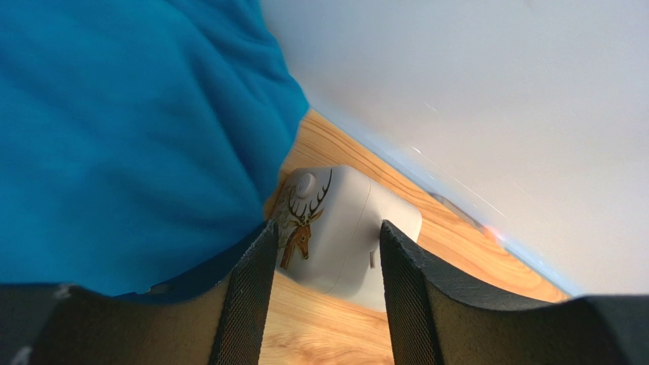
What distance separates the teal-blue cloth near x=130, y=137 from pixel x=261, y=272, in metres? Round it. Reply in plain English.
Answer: Pixel x=261, y=272 lies at a distance from the teal-blue cloth near x=130, y=137 of about 0.06 metres.
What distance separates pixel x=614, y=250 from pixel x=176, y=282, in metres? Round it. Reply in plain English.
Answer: Pixel x=176, y=282 lies at a distance from pixel x=614, y=250 of about 0.31 metres.
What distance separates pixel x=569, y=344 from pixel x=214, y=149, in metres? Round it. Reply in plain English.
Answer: Pixel x=214, y=149 lies at a distance from pixel x=569, y=344 of about 0.11 metres.
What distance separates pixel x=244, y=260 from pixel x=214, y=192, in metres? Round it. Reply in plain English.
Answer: Pixel x=214, y=192 lies at a distance from pixel x=244, y=260 of about 0.03 metres.
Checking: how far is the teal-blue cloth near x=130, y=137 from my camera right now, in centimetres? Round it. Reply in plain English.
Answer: Looking through the camera, the teal-blue cloth near x=130, y=137 is about 10 centimetres away.
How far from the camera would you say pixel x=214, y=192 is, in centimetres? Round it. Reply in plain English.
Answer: From where the picture was taken, pixel x=214, y=192 is about 12 centimetres away.
